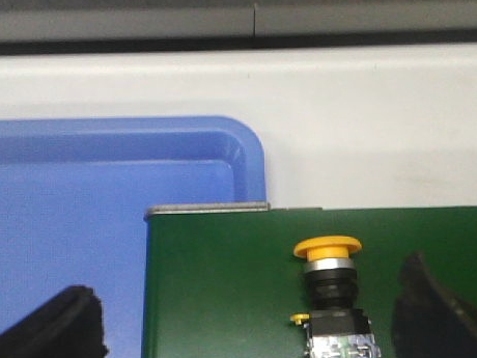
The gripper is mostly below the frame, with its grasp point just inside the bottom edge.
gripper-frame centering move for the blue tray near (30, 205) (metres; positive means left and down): 0.156, 0.064
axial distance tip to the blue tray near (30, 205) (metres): 0.257
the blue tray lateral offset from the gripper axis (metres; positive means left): 0.156
